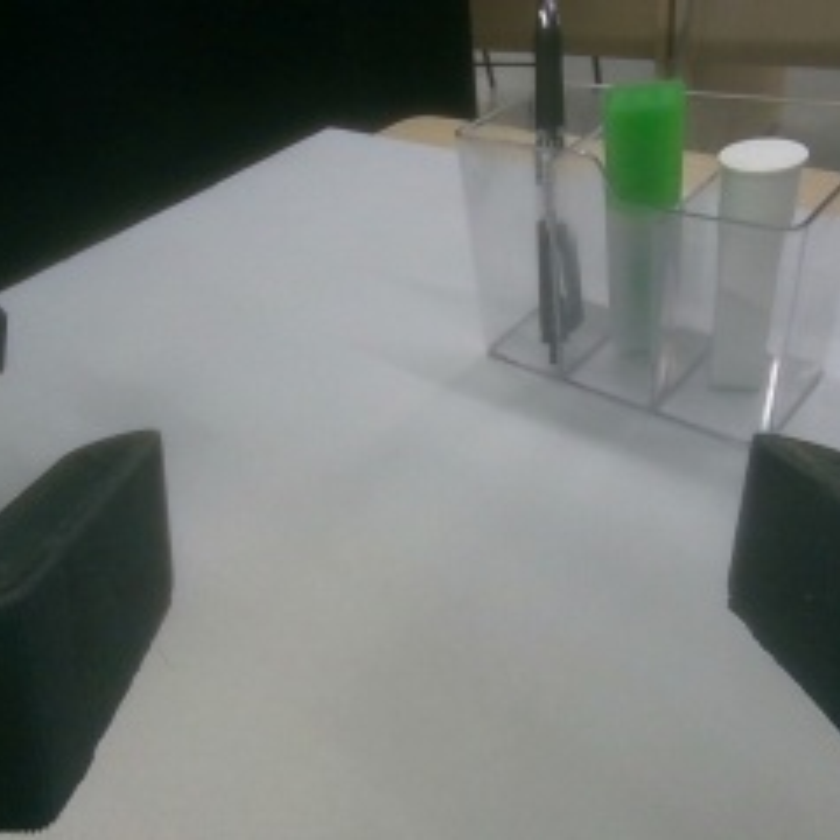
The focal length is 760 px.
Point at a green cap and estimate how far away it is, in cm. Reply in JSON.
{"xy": [642, 106], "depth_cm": 22.8}
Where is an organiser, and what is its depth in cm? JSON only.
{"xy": [708, 281], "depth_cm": 24.5}
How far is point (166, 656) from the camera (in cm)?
25.0
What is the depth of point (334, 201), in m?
0.52
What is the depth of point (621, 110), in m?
0.23
